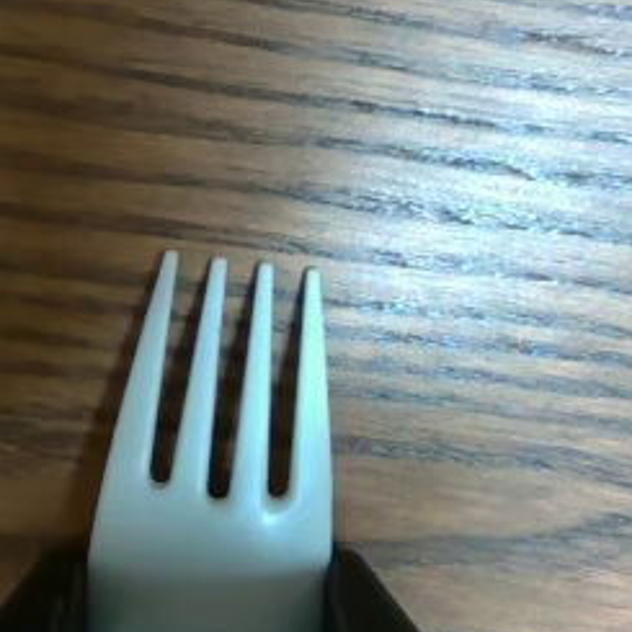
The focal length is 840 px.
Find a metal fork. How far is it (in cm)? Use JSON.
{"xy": [210, 566], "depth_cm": 8.9}
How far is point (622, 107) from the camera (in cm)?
9.0
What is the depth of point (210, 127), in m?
0.091
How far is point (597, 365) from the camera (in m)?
0.094
